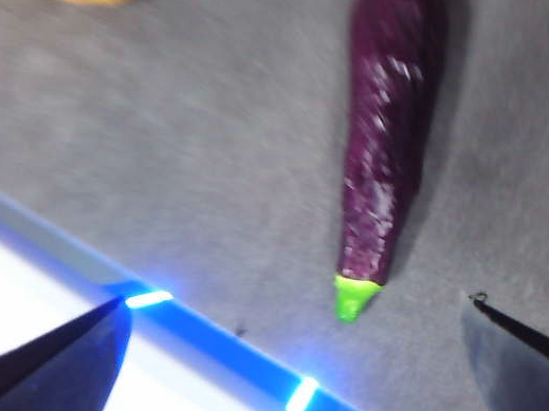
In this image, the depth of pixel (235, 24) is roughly 26.6 centimetres.
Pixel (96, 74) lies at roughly 30.1 centimetres from the camera.
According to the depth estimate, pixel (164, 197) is 28.7 centimetres from the camera.
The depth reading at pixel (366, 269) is 21.6 centimetres.
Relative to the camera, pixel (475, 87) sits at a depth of 22.1 centimetres.
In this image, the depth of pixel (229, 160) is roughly 27.0 centimetres.
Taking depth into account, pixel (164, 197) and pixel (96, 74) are 8.8 centimetres apart.
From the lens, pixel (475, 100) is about 22.1 centimetres away.
